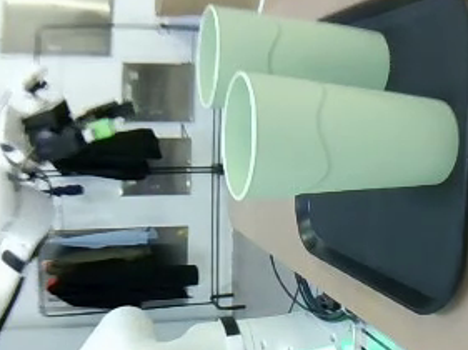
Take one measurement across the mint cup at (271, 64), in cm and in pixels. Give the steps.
Physical size ≈ 17.1 cm
Edges: (197, 53), (385, 82)
Size in pixels = √((385 − 197)² + (82 − 53)²) = 190 px
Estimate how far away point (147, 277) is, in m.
3.963
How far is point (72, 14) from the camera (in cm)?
368.5
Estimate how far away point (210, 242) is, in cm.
419.6
